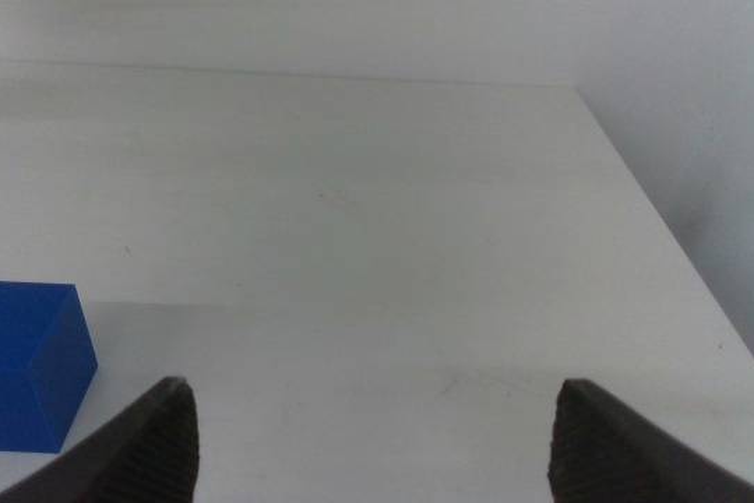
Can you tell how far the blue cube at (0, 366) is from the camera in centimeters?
The blue cube at (0, 366) lies at roughly 23.8 centimetres from the camera.
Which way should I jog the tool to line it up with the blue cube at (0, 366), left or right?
Measured against the claw, the blue cube at (0, 366) lies left.
